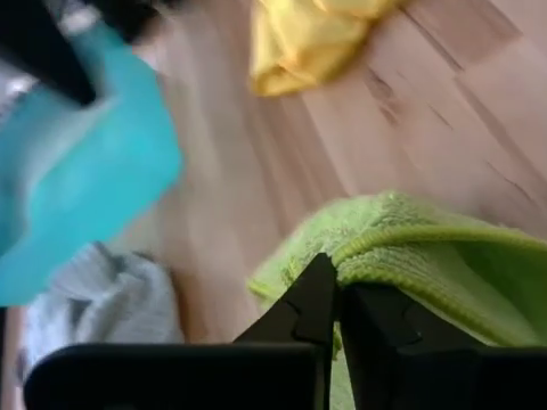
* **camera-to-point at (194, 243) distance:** 30 centimetres.
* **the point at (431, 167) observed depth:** 21 centimetres.
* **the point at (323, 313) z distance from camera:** 7 centimetres.
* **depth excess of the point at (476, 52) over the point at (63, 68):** 7 centimetres.
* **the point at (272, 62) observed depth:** 28 centimetres.
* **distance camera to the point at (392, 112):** 23 centimetres.
